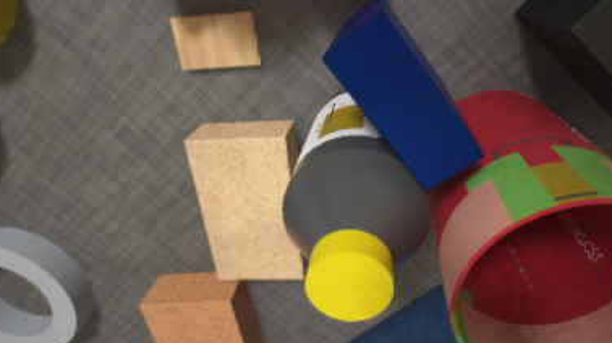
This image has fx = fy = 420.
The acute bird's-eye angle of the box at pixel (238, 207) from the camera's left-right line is 84 degrees.
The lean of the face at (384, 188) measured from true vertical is 33 degrees.
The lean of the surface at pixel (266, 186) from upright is 90 degrees.
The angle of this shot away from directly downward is 27 degrees.
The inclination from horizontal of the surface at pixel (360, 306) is 0 degrees.
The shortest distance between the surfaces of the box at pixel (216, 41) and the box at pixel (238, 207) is 0.037 m.
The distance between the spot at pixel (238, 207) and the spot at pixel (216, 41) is 0.103 m.
